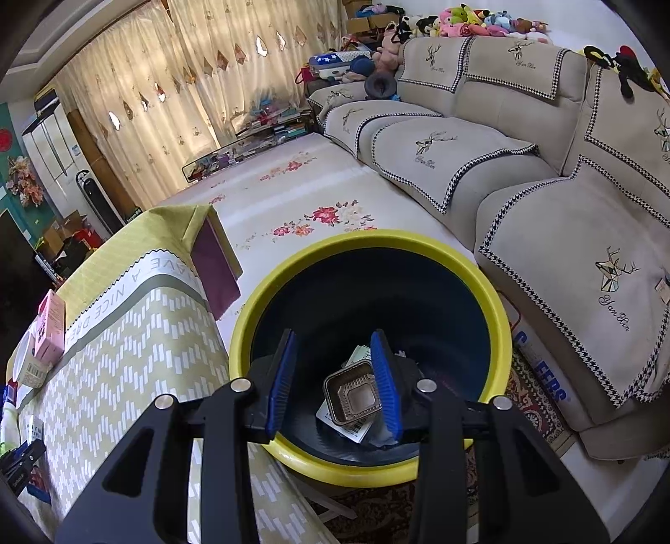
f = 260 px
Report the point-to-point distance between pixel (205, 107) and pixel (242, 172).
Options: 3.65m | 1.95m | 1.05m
1.05m
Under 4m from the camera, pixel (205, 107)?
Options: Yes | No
Yes
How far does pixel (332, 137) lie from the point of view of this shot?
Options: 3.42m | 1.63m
1.63m
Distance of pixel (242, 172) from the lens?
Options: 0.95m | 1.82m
1.82m
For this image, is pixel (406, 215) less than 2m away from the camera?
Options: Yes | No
Yes
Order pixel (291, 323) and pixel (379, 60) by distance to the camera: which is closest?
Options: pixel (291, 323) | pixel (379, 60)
pixel (291, 323)
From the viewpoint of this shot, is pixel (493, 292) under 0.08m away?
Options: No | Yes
No
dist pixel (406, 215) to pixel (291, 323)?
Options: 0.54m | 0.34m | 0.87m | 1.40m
0.87m
